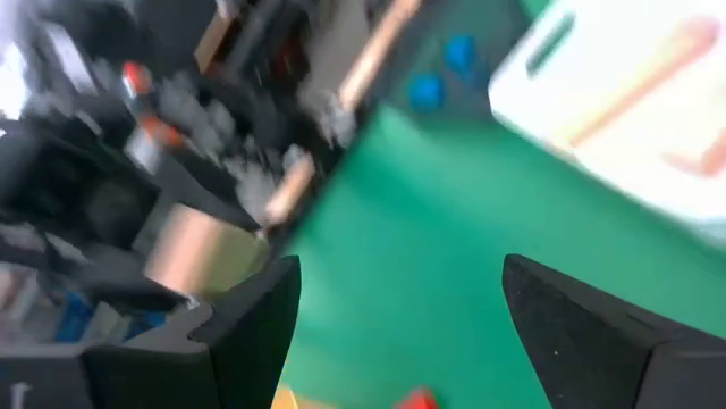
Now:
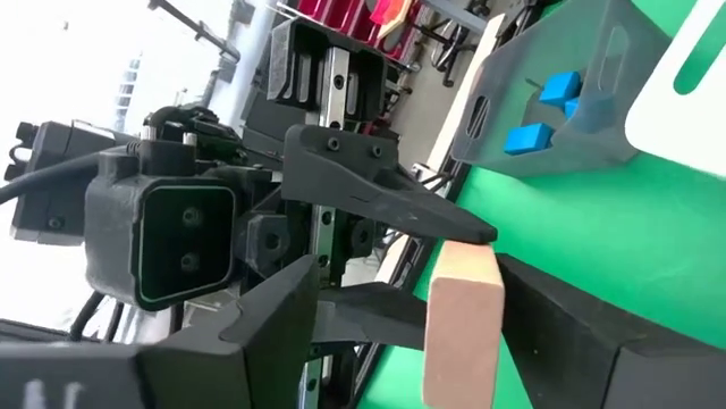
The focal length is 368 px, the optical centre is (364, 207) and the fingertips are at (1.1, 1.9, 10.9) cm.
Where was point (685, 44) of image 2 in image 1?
[536, 37]
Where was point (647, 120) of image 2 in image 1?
[507, 92]
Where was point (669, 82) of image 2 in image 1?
[524, 64]
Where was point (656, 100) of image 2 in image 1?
[513, 76]
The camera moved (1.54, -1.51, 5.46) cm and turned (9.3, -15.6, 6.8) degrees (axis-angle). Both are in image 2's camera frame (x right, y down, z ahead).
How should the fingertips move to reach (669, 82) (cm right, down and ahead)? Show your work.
In image 1: (524, 64)
Lens distortion: small
With the camera's turn undone = (524, 64) rotated by (-9.3, 15.6, -6.8) degrees = (630, 86)
Disparity in x = 630 − 669 = -39 px
Pixels from centre = 630 − 364 = 266 px
Depth = (focal length × move right − pixels from centre × move ahead) / disparity = (368 × 1.54 − 266 × 5.46) / (-39) = (566.72 − 1452.36) / (-39) = -885.64 / (-39) = 22.7 cm
Right of the camera ≈ 19.1 cm
Down from the camera ≈ -7.8 cm
Offset = (right, down, depth) − fingertips = (19.1, -7.8, 22.7) − (1.1, 1.9, 10.9) = (18.0, -9.7, 11.8) cm
Between the fingers? no
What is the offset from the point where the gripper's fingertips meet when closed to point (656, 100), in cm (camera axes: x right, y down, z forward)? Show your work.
In image 1: (513, 76)
Lens distortion: small, but the shift is too small to rely on once the turn is undone
Depth ≈ 22.4 cm
Right of the camera ≈ 18.0 cm
Down from the camera ≈ -6.6 cm
Offset = (right, down, depth) − fingertips = (18.0, -6.6, 22.4) − (1.1, 1.9, 10.9) = (16.9, -8.5, 11.5) cm
Between the fingers? no
